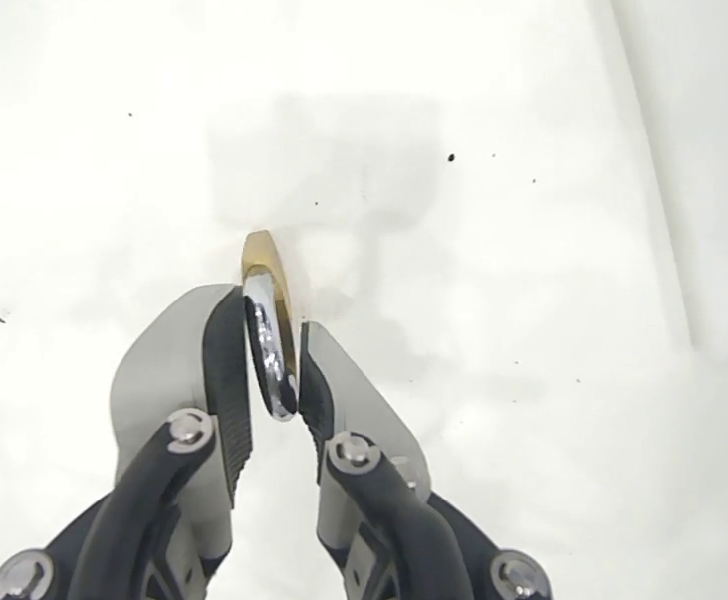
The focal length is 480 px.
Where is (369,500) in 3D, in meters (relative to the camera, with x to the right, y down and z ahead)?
(0.001, 0.031, 0.074)

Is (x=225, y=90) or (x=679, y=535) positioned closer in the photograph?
(x=225, y=90)

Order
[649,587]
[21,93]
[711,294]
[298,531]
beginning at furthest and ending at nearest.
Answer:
[649,587]
[298,531]
[711,294]
[21,93]

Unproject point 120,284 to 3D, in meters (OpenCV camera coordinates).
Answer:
(-0.084, -0.006, 0.155)

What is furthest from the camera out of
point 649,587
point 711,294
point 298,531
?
point 649,587

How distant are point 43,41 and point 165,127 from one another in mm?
43

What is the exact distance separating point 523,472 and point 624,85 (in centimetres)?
13.7

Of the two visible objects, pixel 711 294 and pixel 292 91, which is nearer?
pixel 292 91

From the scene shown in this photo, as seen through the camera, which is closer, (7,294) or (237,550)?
(7,294)

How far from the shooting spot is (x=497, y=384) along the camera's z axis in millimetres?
180

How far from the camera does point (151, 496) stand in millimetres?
65

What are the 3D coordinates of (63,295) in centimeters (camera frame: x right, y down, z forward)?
(-10.6, -0.3, 15.4)

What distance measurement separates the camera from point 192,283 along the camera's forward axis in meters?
0.16

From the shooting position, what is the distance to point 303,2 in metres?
0.13

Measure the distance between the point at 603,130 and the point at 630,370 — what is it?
0.274 ft

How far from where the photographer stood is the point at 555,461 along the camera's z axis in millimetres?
193

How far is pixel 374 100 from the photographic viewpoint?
0.473 feet

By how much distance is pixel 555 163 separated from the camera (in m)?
0.15

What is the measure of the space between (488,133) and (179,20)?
95mm

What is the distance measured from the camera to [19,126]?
0.14 meters

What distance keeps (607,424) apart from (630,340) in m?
0.03

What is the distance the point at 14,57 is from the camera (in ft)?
0.42

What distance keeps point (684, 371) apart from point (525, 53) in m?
0.12
